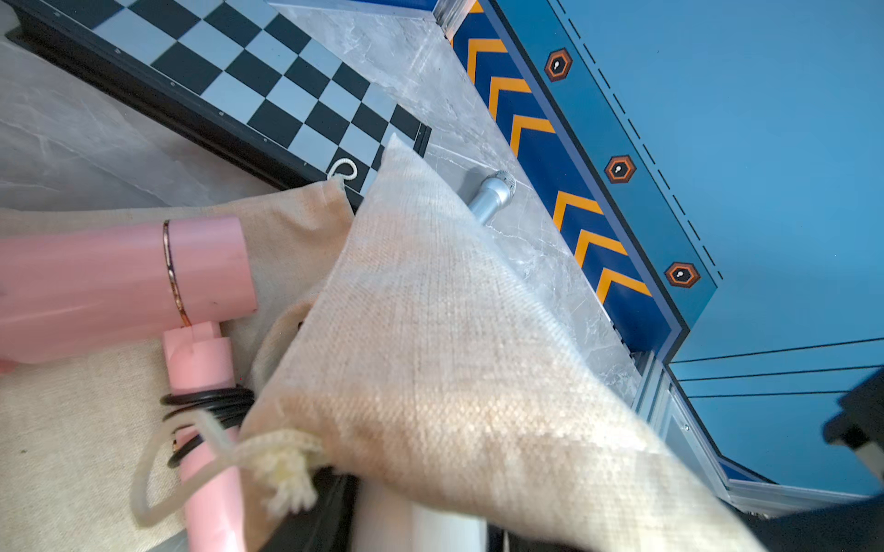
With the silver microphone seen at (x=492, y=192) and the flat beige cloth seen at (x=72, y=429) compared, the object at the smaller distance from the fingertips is the flat beige cloth.
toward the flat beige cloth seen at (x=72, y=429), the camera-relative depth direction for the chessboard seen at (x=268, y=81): closer
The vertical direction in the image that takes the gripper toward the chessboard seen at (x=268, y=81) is up.
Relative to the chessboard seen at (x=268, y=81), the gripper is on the right.
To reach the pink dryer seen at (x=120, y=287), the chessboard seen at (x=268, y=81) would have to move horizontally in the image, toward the left.
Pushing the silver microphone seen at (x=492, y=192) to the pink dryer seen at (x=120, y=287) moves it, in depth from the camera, closer
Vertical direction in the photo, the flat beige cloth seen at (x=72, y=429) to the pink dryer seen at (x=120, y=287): up.
